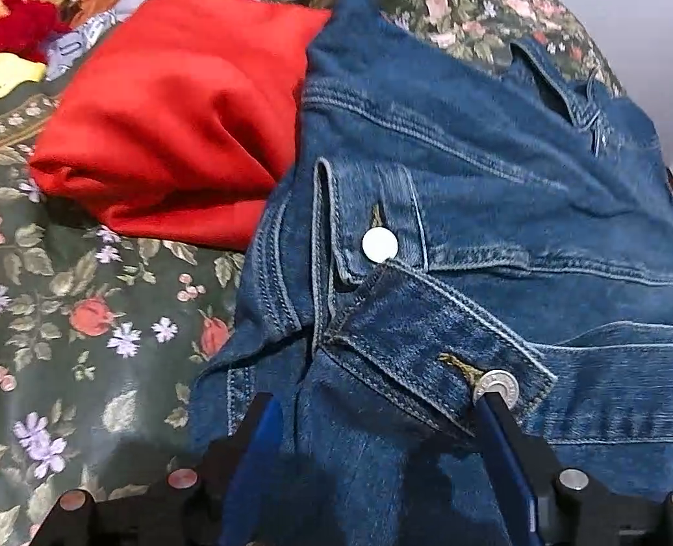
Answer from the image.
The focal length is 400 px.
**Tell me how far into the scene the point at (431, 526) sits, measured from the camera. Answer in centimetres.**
12.3 cm

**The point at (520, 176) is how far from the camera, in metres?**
0.215 m

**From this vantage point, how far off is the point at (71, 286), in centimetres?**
16.0 cm

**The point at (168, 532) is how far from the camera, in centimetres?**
5.6 cm

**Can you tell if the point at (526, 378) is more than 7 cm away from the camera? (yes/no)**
Yes

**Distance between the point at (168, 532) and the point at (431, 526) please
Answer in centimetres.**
10.5 cm

